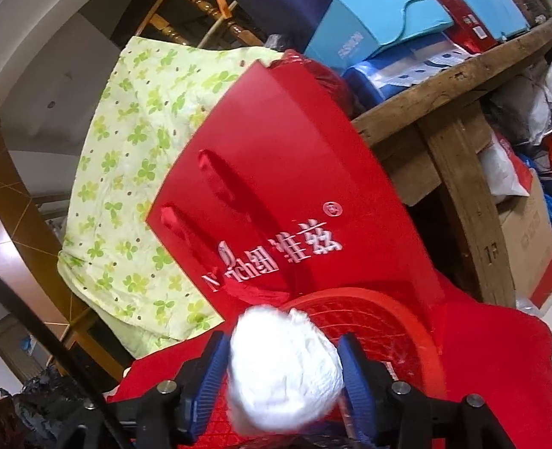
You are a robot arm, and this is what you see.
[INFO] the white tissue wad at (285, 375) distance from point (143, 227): 1164 millimetres
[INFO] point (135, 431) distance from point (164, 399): 16 millimetres
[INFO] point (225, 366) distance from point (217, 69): 735 millimetres
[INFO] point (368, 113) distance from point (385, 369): 314 millimetres
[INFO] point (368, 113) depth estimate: 310 millimetres
